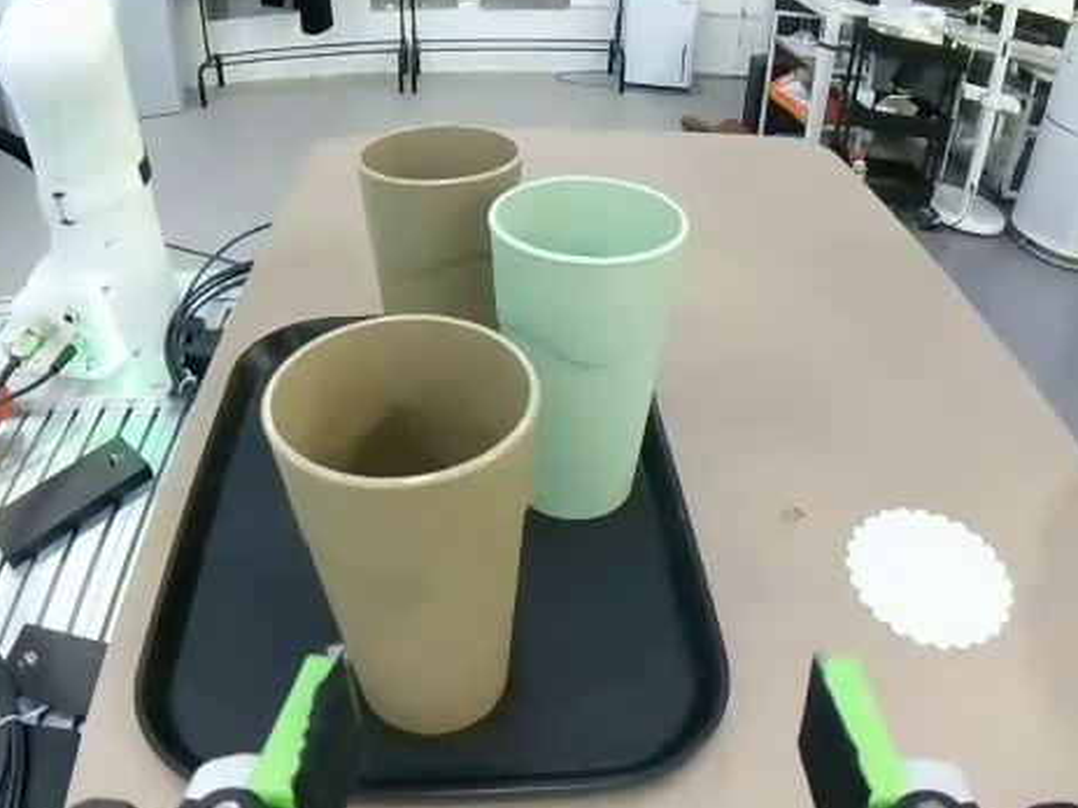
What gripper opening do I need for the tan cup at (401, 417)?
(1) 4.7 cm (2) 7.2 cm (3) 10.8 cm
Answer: (2) 7.2 cm
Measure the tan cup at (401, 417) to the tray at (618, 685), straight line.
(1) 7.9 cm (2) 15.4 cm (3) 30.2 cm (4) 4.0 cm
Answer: (2) 15.4 cm
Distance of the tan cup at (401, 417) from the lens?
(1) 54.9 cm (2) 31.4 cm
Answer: (2) 31.4 cm
